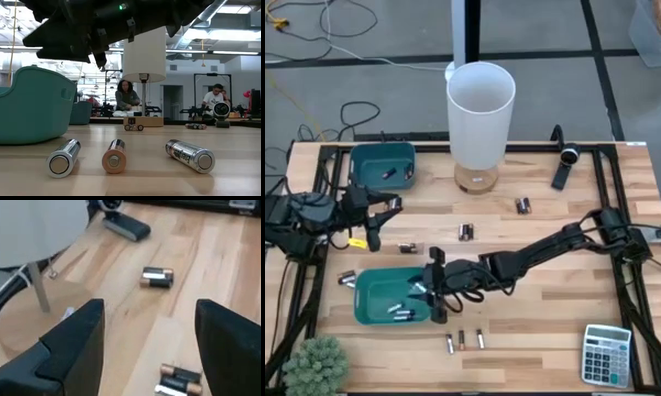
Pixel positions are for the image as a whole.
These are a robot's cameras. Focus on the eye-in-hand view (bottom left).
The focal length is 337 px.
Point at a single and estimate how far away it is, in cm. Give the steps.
Location: (155, 279)
Opposite edges: (141, 275), (173, 278)
Apparent size = √((173 − 141)² + (278 − 275)²) = 32 px
Actual size ≈ 5.1 cm
Depth = focal length × actual size / apparent size = 337 × 5.1 / 32 = 53.7 cm
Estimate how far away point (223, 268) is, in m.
0.566
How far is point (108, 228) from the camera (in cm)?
69.9
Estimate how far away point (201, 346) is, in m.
0.100
